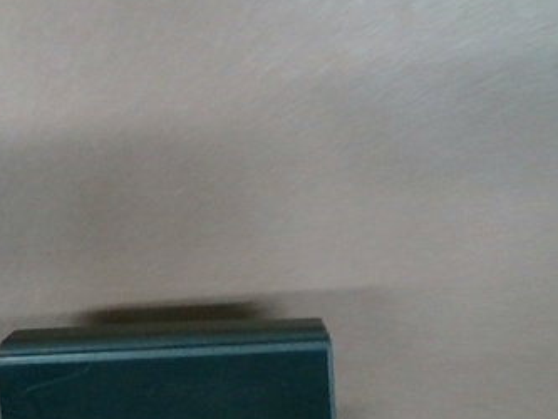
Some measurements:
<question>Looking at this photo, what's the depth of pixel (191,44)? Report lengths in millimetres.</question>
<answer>152</answer>
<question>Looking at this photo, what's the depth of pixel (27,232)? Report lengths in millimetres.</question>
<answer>154</answer>
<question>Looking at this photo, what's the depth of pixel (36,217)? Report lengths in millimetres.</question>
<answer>154</answer>
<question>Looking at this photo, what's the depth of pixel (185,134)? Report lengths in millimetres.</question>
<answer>155</answer>
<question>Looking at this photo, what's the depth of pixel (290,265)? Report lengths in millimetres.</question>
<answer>163</answer>
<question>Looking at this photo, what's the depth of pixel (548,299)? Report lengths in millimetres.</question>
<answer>173</answer>
